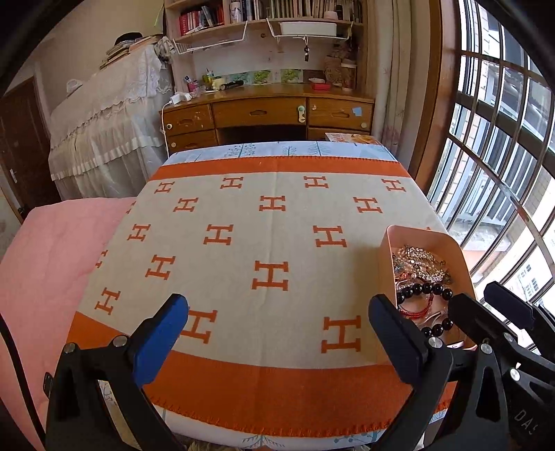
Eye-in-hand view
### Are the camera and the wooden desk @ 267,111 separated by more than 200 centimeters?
no

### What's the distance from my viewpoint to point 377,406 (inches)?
About 5.9 inches.

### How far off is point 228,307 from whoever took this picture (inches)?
About 9.7 inches.

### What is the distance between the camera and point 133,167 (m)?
1.110 meters or so.

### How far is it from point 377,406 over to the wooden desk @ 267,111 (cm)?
Straight line: 113.7 centimeters.

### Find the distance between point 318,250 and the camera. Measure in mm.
Its depth is about 298 millimeters.

